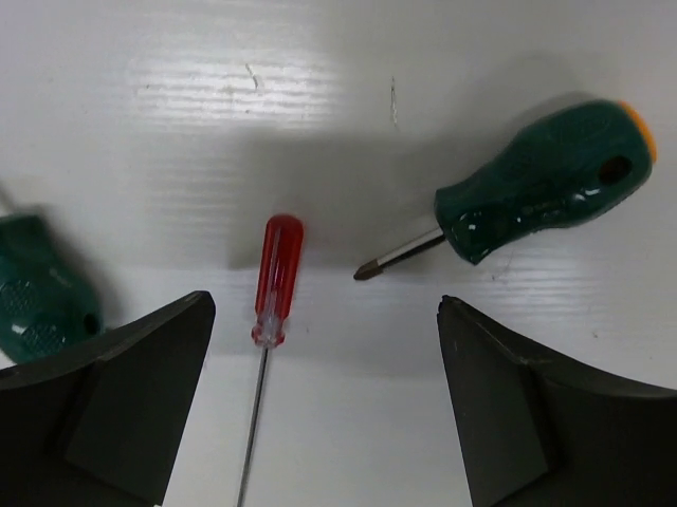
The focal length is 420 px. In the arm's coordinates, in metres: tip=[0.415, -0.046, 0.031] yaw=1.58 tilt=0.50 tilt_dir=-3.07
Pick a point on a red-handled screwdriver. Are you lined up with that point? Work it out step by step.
Red-handled screwdriver: at (282, 242)
Going straight down, the gripper lands at: (324, 286)
Gap right in the image ≈ -0.015 m
Gap up in the image ≈ 0.020 m
Image right, in the arm's axes = (cos(yaw), sin(yaw)) = (cos(1.58), sin(1.58)) = (-0.009, 1.000)
Image up, in the arm's axes = (-sin(yaw), cos(yaw)) = (-1.000, -0.009)
Move = gap right * image right + gap up * image up = -0.015 * (-0.009, 1.000) + 0.020 * (-1.000, -0.009) = (-0.020, -0.015) m
New position = tip + move = (0.415, -0.046) + (-0.020, -0.015) = (0.395, -0.061) m
Distance to move = sqrt((-0.020)^2 + (-0.015)^2) = 0.025 m
Lined up (within 0.02 m)? 0.025 >= 0.02, so no
